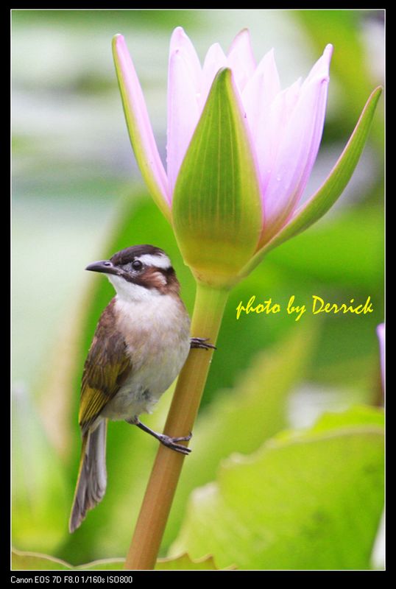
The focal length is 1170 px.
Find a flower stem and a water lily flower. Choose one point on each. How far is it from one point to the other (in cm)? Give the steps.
Flower stem: pixel (177, 428), depth ~ 64.0 cm
Water lily flower: pixel (235, 151), depth ~ 59.2 cm
Gap in the image plane ~ 14.9 cm
Depth gap = 64.0 - 59.2 = 4.8 cm
Distance = sqrt(gap in the image plane**2 + depth gap**2) = sqrt(14.9**2 + 4.8**2) = 15.7 cm
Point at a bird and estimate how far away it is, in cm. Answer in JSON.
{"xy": [131, 361], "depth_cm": 69.1}
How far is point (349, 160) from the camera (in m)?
0.603
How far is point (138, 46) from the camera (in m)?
0.800
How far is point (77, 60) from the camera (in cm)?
83.3
